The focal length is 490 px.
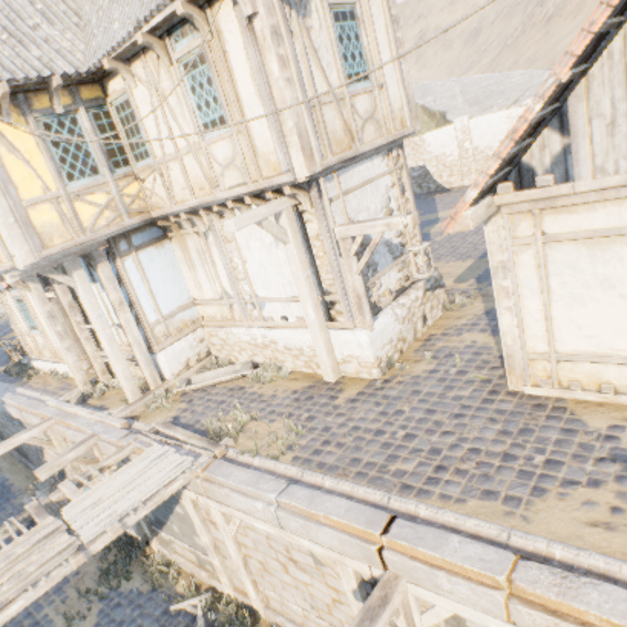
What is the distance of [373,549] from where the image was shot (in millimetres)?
5740

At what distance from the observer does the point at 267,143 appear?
8.27 meters

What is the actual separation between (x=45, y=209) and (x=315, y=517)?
24.9ft

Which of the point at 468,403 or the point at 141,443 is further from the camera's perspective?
the point at 141,443

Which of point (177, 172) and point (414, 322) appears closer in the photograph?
point (177, 172)

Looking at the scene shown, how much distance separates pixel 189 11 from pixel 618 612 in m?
9.12

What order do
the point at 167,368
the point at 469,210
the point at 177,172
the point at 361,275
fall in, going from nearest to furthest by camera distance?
1. the point at 469,210
2. the point at 361,275
3. the point at 177,172
4. the point at 167,368

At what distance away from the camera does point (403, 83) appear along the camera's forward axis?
34.1ft

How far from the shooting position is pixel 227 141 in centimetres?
877

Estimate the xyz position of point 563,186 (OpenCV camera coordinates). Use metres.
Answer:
(3.00, -1.52, 6.28)

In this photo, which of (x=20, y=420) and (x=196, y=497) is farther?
(x=20, y=420)

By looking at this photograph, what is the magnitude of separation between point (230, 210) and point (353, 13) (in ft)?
13.6

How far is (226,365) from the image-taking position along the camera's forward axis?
1215cm

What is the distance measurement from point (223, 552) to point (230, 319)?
5.32 m

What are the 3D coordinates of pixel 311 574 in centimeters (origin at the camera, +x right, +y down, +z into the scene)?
(-4, 394, 719)

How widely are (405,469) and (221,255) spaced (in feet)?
21.0

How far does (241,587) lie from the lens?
9.22 metres

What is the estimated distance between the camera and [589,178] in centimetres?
611

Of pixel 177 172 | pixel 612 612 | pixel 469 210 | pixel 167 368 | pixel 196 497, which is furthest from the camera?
pixel 167 368

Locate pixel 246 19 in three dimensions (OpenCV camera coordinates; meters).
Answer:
(-1.03, -4.34, 7.51)

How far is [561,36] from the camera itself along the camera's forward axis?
252 feet

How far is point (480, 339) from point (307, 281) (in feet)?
12.0

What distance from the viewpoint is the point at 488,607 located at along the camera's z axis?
4.95 meters
